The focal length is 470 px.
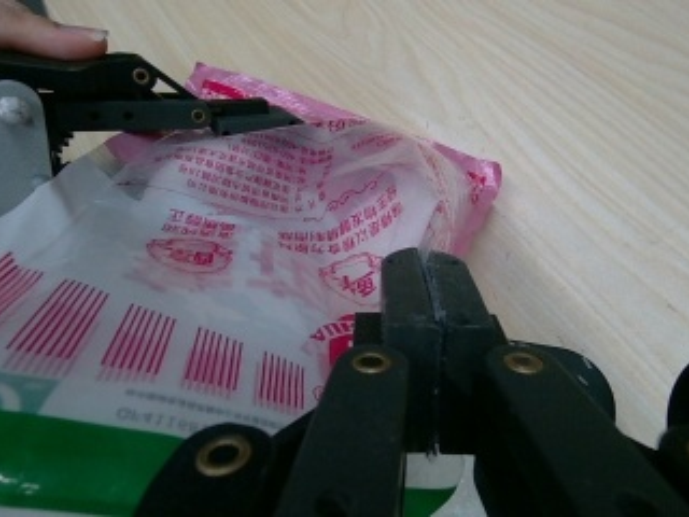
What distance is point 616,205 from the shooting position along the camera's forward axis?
236 millimetres

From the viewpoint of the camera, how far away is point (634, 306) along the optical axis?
0.218 metres

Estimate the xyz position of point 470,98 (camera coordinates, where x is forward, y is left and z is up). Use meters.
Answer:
(0.276, -0.076, 0.096)

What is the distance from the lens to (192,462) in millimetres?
56

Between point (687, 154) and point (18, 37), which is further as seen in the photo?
point (687, 154)

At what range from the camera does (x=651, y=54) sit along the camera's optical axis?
261mm

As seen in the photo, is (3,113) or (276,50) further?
(276,50)

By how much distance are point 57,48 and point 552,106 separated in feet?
0.783

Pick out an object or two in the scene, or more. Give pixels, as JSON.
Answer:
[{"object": "bag", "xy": [246, 214]}]

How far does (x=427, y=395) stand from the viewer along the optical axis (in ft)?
0.260

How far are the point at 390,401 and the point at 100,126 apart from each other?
0.146 metres

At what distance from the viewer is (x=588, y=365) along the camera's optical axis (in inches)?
5.12

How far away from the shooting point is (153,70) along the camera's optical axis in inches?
6.60

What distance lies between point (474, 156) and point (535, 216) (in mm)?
49

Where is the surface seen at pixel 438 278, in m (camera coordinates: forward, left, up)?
(0.095, -0.019, -0.004)

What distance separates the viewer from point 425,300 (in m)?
0.087

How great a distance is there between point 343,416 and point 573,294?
0.202 metres

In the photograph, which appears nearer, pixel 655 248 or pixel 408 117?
pixel 655 248
